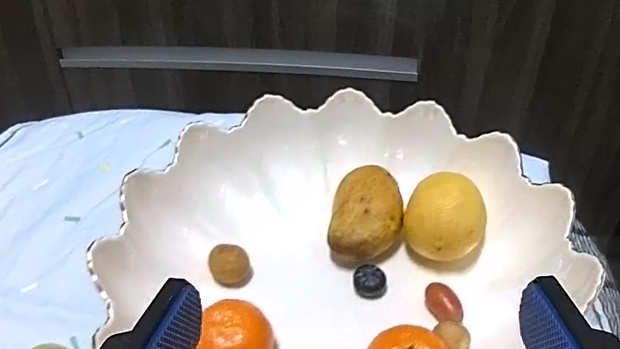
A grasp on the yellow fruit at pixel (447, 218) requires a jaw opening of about 52 mm.
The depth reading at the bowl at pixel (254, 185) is 348 mm.
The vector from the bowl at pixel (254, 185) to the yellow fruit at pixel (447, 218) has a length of 143 mm.
